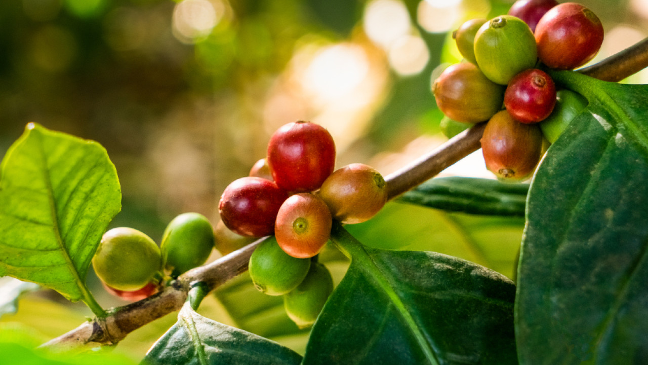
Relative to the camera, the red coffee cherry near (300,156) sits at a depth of 11.8 centimetres.
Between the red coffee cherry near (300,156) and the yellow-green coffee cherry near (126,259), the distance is 4.4 centimetres.
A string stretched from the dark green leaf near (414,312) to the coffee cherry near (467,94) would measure 4.8 centimetres.
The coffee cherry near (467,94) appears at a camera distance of 12.2 centimetres.
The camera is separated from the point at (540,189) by 9.7 centimetres.
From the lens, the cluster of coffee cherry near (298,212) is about 11.0 centimetres away.
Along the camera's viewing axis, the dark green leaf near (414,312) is 10.4 centimetres out.
